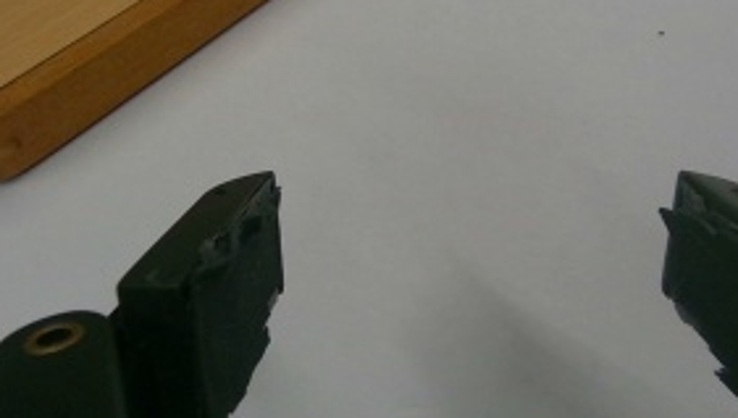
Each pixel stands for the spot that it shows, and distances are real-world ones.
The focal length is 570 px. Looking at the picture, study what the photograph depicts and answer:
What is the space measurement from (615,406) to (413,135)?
3.53 inches

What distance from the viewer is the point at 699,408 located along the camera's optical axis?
124 millimetres

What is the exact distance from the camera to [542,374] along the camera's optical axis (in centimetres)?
13.1

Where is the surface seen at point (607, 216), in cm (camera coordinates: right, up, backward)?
(6.5, -0.2, -15.0)

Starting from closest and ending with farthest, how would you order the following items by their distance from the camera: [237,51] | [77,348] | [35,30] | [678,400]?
[77,348], [678,400], [35,30], [237,51]

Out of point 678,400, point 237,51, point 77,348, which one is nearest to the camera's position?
point 77,348

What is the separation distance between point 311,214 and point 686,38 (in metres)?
0.138

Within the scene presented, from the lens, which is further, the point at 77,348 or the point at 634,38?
the point at 634,38

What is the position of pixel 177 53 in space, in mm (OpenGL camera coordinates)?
(-61, 50, -186)

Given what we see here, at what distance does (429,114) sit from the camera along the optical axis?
6.81 inches

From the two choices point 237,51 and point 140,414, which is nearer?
point 140,414

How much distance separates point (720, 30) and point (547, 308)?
0.404 feet

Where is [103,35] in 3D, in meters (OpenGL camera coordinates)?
(-0.076, 0.051, -0.170)

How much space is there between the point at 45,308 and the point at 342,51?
0.112 meters

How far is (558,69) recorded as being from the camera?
17.8cm

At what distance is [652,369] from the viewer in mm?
129

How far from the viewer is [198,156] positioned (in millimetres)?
172

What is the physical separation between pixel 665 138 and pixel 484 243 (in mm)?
66

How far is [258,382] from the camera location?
0.137 m

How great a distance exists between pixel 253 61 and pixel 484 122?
7.9cm

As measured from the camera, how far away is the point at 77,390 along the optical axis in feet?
0.197

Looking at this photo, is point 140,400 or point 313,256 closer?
point 140,400

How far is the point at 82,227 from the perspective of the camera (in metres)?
0.163
